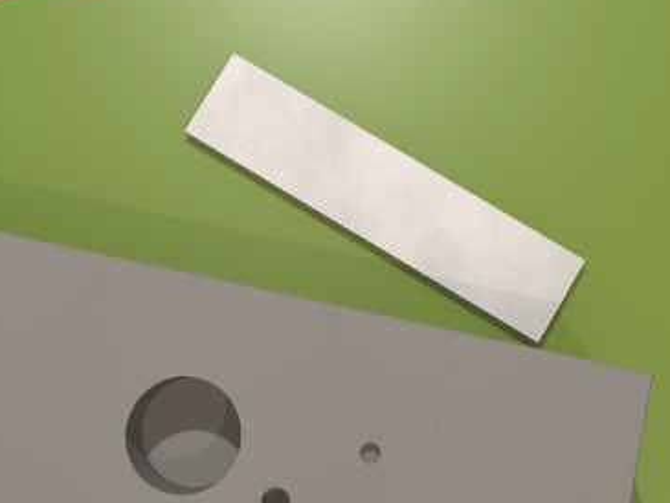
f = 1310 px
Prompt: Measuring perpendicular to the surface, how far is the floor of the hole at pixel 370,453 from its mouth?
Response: 4 millimeters

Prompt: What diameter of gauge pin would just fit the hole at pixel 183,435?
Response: 27 millimeters

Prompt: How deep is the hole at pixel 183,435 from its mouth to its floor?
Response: 22 millimeters

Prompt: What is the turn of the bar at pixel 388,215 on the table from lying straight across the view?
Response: 31 deg

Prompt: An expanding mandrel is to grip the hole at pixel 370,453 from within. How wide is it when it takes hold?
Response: 5 millimeters

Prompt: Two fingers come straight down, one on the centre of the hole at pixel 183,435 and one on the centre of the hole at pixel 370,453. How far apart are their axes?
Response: 44 millimeters

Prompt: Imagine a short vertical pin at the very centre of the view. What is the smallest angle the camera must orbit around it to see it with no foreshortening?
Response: 84 deg

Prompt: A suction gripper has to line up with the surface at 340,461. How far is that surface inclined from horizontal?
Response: 0 deg

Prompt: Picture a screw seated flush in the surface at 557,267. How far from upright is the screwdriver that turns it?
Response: 0 deg

